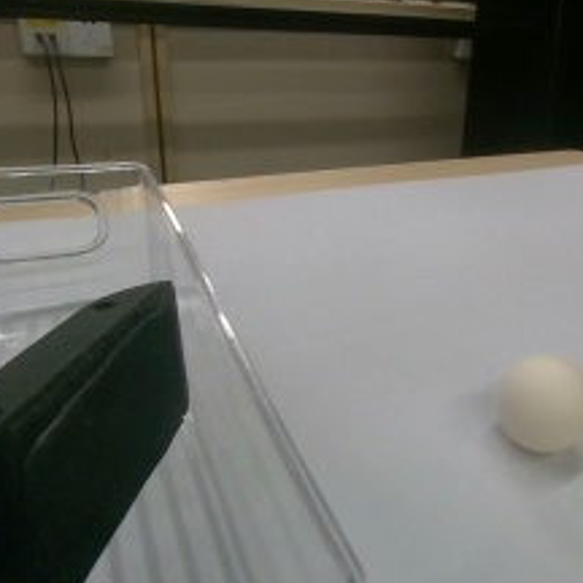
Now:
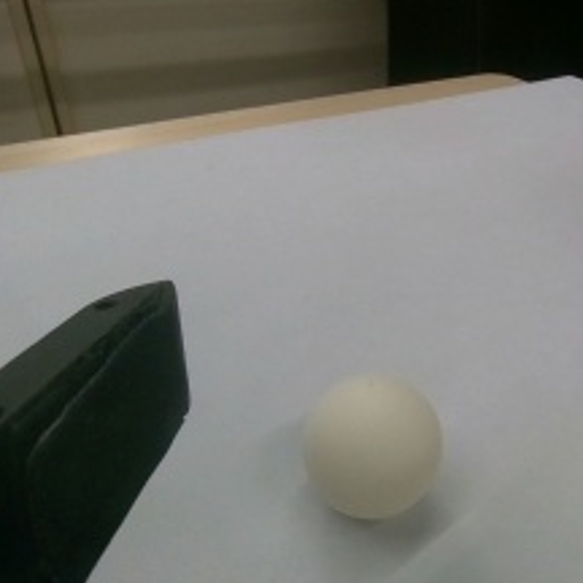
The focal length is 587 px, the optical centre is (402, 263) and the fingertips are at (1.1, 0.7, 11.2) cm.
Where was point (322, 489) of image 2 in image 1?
[507, 426]
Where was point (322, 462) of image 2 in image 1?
[508, 408]
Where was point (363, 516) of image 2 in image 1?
[536, 449]
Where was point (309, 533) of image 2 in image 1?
[495, 457]
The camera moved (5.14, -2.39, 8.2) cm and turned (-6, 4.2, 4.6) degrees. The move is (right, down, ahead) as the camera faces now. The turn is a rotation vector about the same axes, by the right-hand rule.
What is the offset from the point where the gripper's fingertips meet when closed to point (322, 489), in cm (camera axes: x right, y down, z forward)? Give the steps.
In image 1: (507, 426)
Lens distortion: small
Corrected for the turn = (507, 426) rotated by (6, -4.2, -4.6) degrees = (471, 353)
Parallax in x = 471 - 322 = 149 px
Pixels from centre = 471 - 402 = 69 px
Depth = (focal length * move right - pixels from centre * move ahead) / parallax = (587 * 5.14 - 69 * 8.2) / 149 = (3017.18 - 565.8) / 149 = 2451.38 / 149 = 16.5 cm
Right of the camera = (x - centre x) * depth / focal length = (322 - 402) * 16.5 / 587 = -2.2 cm
Down from the camera = (y - centre y) * depth / focal length = (489 - 263) * 16.5 / 587 = 6.4 cm
From the fingertips = (right, down, depth) - fingertips = (-2.2, 6.4, 16.5) - (1.1, 0.7, 11.2) = (-3.3, 5.7, 5.3) cm
If I closed now, would that point be between the fingertips? no
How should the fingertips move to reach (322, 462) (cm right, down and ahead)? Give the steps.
In image 1: (508, 408)
Lens distortion: small
Corrected for the turn = (508, 408) rotated by (6, -4.2, -4.6) degrees = (471, 336)
Parallax in x = 471 - 322 = 149 px
Pixels from centre = 471 - 402 = 69 px
Depth = (focal length * move right - pixels from centre * move ahead) / parallax = (587 * 5.14 - 69 * 8.2) / 149 = (3017.18 - 565.8) / 149 = 2451.38 / 149 = 16.5 cm
Right of the camera = (x - centre x) * depth / focal length = (322 - 402) * 16.5 / 587 = -2.2 cm
Down from the camera = (y - centre y) * depth / focal length = (462 - 263) * 16.5 / 587 = 5.6 cm
From the fingertips = (right, down, depth) - fingertips = (-2.2, 5.6, 16.5) - (1.1, 0.7, 11.2) = (-3.3, 4.9, 5.3) cm
If I closed now, would that point be between the fingertips? no
